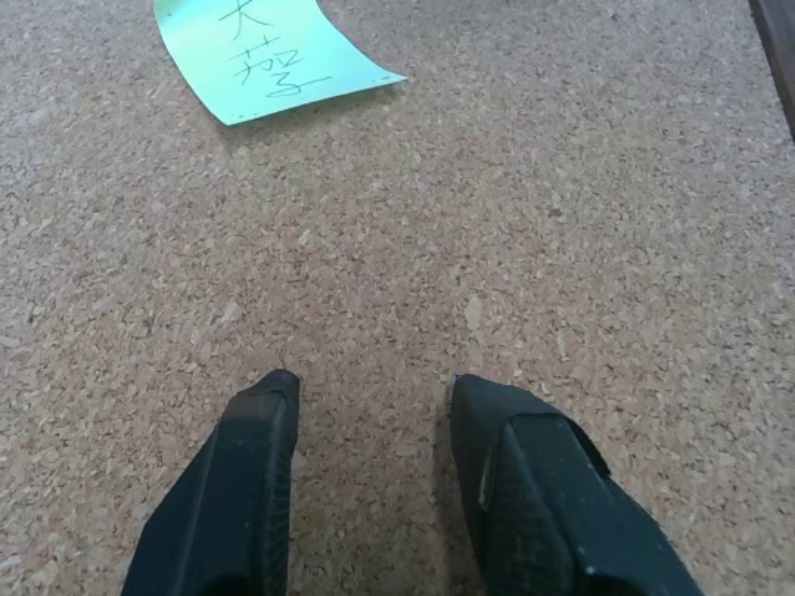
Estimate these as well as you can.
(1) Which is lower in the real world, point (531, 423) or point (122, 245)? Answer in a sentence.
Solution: Point (122, 245) is lower.
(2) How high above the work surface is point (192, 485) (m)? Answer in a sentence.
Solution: Its height is 0.031m.
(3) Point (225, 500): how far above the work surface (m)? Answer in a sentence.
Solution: It's 0.033m up.
